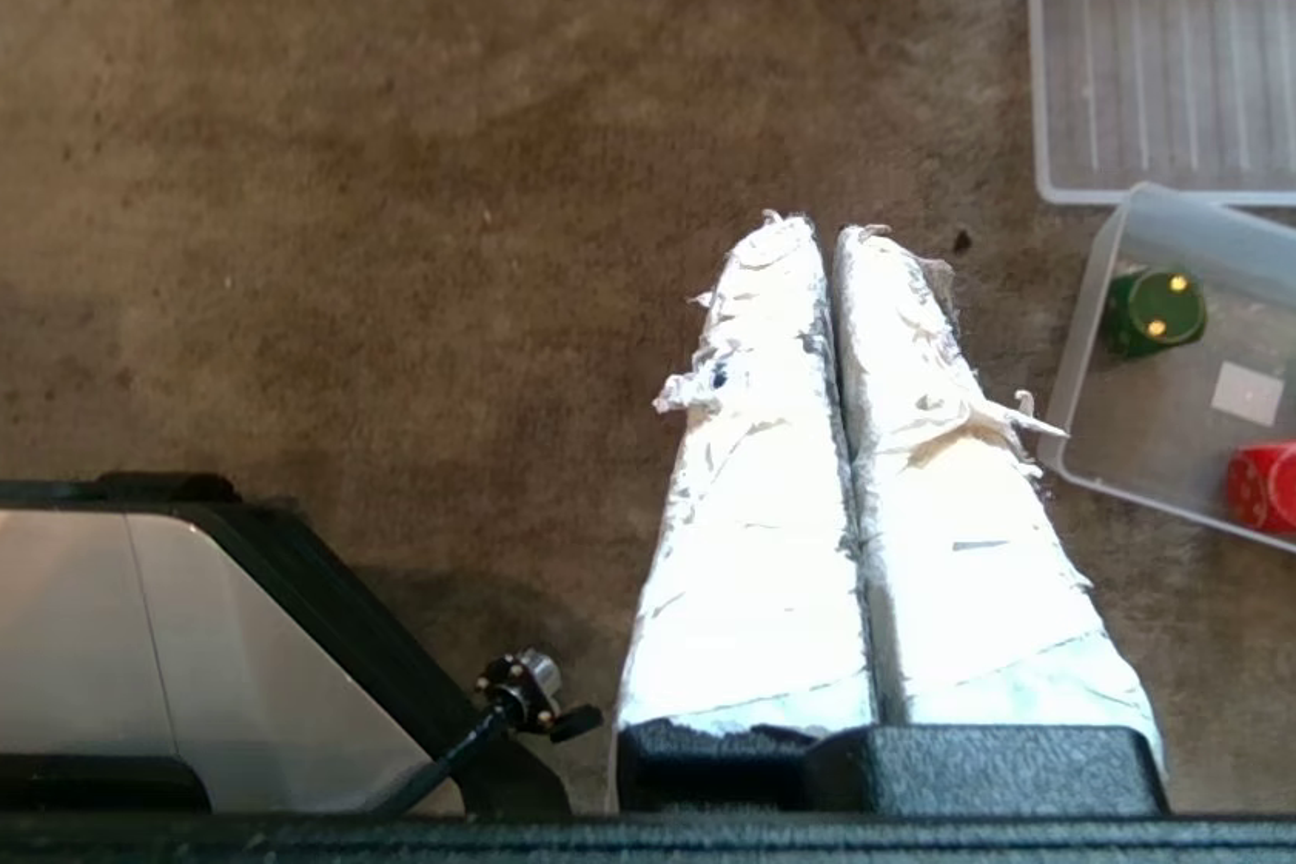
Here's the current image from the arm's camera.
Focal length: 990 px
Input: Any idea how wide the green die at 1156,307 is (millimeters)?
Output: Around 58 mm.
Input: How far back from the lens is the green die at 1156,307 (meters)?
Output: Around 0.577 m.
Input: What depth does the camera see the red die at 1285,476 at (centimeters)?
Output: Around 57.0 cm.
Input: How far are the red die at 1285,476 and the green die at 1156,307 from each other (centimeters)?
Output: Around 12.3 cm.
